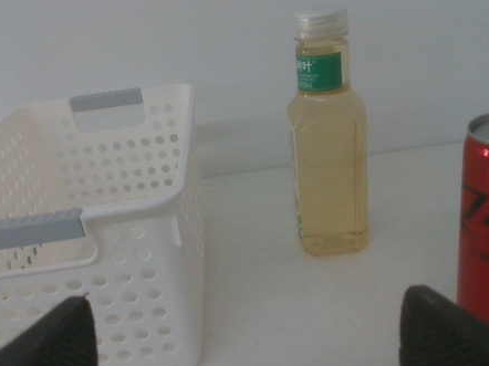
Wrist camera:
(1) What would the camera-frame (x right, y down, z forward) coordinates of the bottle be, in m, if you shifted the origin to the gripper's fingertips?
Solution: (0.067, -0.101, 0.257)
